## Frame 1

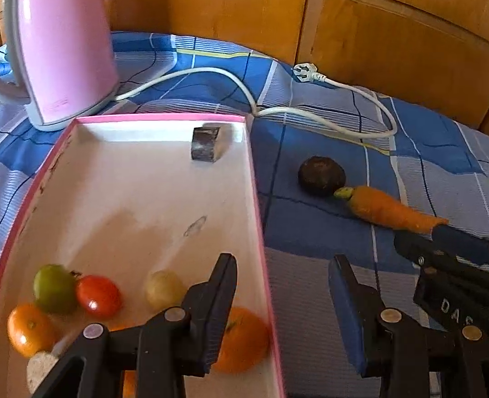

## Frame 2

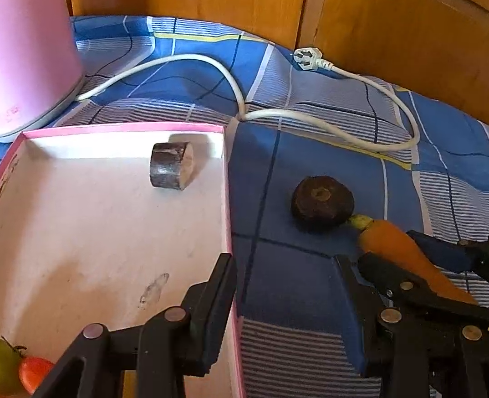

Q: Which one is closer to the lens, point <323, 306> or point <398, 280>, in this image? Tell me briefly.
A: point <398, 280>
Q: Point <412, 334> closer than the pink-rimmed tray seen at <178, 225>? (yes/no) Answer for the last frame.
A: yes
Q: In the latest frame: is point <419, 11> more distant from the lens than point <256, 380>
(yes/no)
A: yes
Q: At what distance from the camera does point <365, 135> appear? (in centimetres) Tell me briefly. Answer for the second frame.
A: Close to 23.2 cm.
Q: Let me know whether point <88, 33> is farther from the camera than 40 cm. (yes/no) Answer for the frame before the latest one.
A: no
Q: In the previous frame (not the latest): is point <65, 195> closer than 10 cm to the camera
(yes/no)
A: no
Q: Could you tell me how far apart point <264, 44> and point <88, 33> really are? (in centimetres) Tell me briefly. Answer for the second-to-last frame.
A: The distance is about 26.8 cm.
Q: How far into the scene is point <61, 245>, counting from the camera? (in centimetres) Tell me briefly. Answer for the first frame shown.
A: About 18.6 cm.
